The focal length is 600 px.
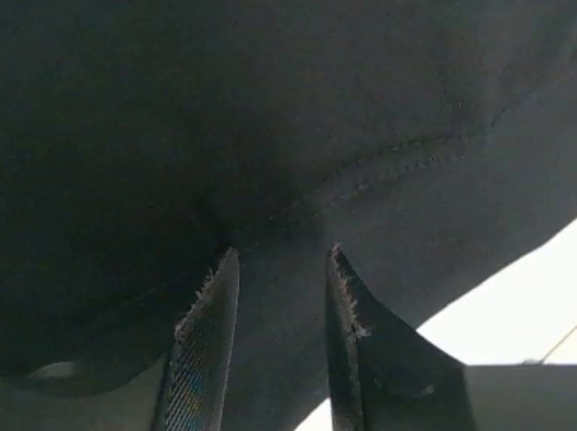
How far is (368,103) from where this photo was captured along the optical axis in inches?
5.90

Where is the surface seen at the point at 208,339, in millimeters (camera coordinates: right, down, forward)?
(-15, 23, 110)

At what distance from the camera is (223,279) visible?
0.129 m

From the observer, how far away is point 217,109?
127 mm

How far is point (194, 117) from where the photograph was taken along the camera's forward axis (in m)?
0.125

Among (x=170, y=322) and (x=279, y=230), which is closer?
(x=170, y=322)

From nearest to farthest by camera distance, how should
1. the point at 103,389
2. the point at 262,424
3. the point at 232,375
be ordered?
1. the point at 103,389
2. the point at 232,375
3. the point at 262,424

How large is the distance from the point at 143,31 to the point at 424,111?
0.083 metres

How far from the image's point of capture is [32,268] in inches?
4.79

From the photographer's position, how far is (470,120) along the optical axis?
175 millimetres

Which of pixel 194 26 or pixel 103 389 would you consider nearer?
pixel 103 389

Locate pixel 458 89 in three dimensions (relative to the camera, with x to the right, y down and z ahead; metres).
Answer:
(0.048, -0.036, 0.166)

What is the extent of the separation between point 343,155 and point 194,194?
1.63 inches

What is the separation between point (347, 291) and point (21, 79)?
0.070 m

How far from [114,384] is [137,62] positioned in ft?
0.221

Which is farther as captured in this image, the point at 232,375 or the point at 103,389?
the point at 232,375

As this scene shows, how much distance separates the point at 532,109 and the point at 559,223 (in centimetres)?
7.4

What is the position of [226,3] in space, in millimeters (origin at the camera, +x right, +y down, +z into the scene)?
(-12, -42, 116)

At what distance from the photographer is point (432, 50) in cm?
15.2

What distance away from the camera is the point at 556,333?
34.1 cm

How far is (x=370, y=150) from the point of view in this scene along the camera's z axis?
15.8 cm

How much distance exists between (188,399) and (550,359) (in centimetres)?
30.6

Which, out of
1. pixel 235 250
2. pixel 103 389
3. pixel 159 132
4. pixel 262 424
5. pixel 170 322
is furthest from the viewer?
pixel 262 424
